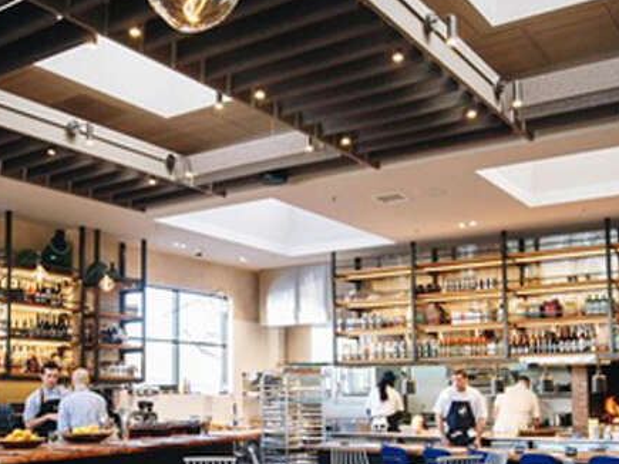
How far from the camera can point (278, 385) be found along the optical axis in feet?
36.2

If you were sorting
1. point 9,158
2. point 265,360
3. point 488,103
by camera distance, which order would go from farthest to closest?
point 265,360 → point 9,158 → point 488,103

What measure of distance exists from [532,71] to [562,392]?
17.5 feet

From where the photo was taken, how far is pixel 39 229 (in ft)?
32.6

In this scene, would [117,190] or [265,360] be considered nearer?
[117,190]

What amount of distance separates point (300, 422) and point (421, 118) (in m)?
5.66

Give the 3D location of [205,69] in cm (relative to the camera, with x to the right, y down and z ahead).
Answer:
(-74, -110, 568)

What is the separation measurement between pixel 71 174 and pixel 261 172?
77.1 inches

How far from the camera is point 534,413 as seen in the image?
935 centimetres

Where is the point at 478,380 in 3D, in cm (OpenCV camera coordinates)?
(239, 216, 1106)

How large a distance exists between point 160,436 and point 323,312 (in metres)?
5.74

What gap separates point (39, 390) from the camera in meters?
8.16

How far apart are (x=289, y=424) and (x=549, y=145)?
5516 millimetres

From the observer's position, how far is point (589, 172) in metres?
9.07

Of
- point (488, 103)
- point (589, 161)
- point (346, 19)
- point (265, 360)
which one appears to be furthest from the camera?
point (265, 360)

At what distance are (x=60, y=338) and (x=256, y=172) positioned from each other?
371cm

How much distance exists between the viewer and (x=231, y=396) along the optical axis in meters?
13.0

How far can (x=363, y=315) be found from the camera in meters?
11.9

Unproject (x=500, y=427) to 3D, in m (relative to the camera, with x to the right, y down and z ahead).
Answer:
(2.26, 2.36, 9.18)

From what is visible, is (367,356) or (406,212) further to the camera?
(367,356)

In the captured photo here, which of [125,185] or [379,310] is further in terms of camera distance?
[379,310]

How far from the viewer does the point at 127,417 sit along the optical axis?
8093 millimetres

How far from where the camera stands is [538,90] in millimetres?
6511
